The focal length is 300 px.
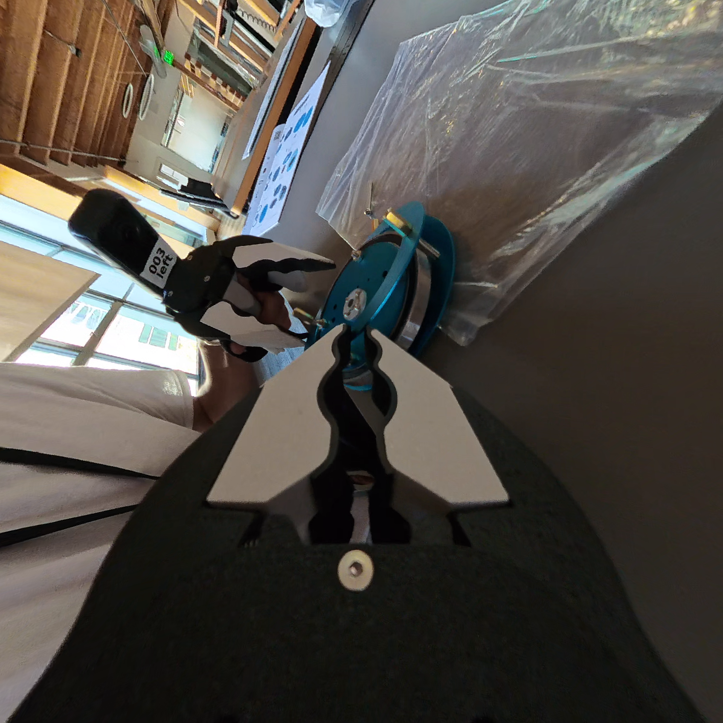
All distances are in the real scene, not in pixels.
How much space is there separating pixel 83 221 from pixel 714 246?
0.324m

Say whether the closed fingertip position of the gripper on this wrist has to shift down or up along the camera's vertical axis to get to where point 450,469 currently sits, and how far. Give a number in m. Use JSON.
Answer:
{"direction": "down", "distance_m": 0.040}

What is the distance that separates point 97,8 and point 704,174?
832.0 cm

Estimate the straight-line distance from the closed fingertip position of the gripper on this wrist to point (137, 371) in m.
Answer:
0.366

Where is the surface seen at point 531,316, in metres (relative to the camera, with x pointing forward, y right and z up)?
(0.124, 0.069, 0.018)

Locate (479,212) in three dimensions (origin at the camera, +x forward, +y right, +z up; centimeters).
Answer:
(16.0, 6.2, 7.9)

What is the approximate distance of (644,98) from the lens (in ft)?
0.367

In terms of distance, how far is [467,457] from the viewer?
7.3cm

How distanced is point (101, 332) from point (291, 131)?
10.093 ft

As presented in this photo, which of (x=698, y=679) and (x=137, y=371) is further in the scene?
(x=137, y=371)

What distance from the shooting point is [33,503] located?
222 mm

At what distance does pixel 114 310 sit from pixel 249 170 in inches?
120.53

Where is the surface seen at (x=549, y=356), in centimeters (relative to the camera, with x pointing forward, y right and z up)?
(11.4, 7.1, 0.2)

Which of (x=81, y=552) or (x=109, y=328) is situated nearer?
(x=81, y=552)

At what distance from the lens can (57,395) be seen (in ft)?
0.977

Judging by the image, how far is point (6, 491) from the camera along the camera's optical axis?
8.63 inches

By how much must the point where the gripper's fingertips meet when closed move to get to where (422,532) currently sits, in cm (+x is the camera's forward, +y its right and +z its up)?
(-9.4, 1.3, -4.8)

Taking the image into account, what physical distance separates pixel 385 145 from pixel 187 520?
1.018ft

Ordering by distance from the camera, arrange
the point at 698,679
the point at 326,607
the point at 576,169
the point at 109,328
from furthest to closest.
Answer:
the point at 109,328, the point at 576,169, the point at 698,679, the point at 326,607

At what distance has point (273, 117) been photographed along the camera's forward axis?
984 millimetres

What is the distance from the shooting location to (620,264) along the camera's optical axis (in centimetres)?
10.4

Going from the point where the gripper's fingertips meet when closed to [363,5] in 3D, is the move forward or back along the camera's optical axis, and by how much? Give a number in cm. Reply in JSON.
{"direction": "forward", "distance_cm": 29.8}

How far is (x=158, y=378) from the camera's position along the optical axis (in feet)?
1.278

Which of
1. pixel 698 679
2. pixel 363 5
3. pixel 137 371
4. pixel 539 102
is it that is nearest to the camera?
pixel 698 679

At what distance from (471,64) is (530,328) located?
7.84 inches

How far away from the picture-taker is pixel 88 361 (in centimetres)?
238.1
